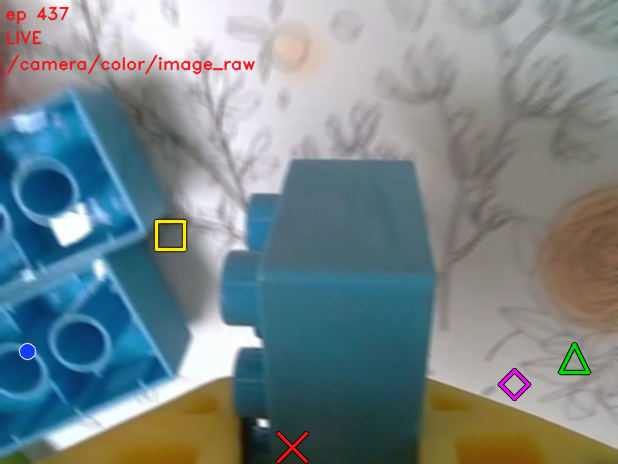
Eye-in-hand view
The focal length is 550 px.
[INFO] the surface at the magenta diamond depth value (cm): 15
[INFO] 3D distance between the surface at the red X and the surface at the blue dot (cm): 8
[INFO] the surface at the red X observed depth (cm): 7
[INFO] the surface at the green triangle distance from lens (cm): 15
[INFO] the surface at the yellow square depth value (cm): 14
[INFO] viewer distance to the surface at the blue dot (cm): 12
